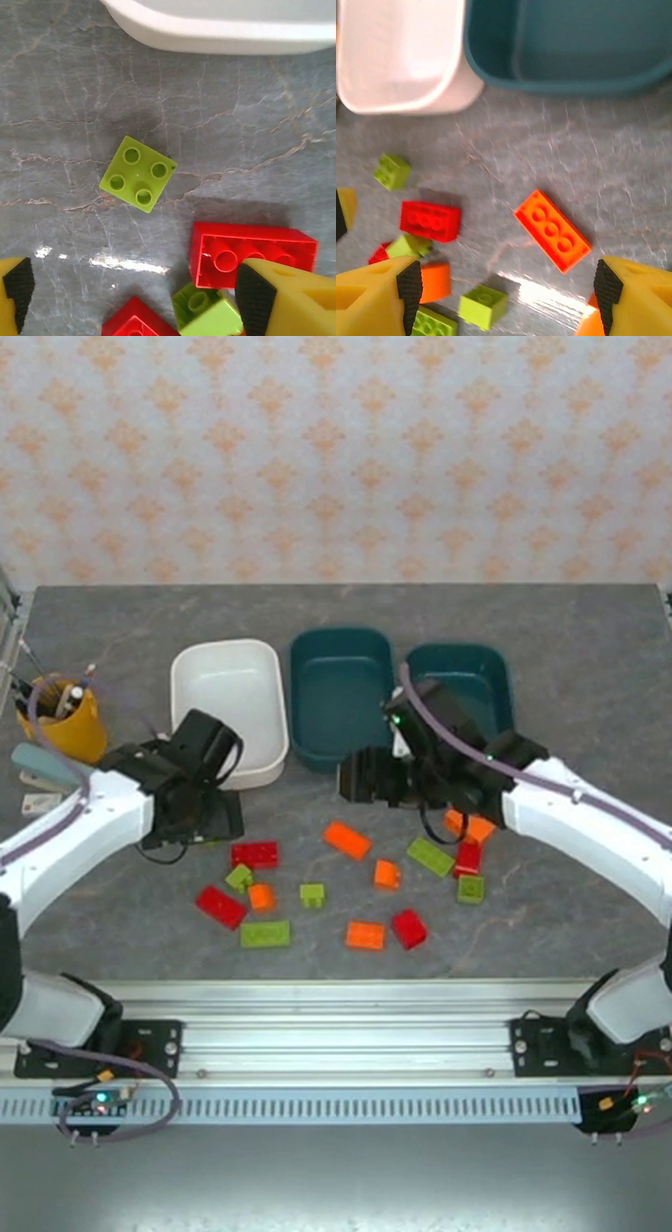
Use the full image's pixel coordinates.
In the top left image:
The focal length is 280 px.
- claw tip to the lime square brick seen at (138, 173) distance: 6 cm
